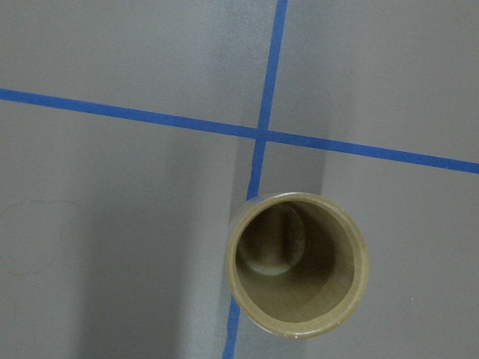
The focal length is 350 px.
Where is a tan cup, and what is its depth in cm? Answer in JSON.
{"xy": [298, 262], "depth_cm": 31.2}
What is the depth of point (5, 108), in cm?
32.0
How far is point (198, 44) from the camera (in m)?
0.33
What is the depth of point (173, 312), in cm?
31.9
